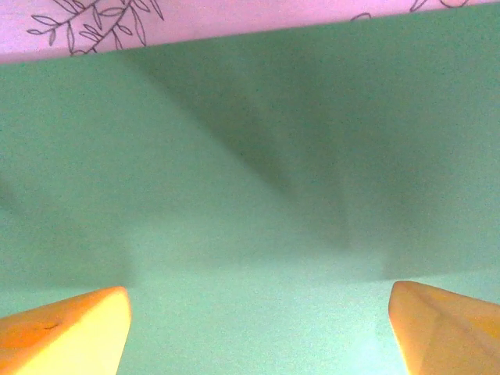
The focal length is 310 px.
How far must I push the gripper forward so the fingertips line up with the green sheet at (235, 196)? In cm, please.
About 1.3 centimetres along the axis.

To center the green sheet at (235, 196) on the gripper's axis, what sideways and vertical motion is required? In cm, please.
It's 0.7 centimetres left and 2.9 centimetres up.

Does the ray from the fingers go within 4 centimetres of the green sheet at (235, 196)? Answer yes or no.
Yes.

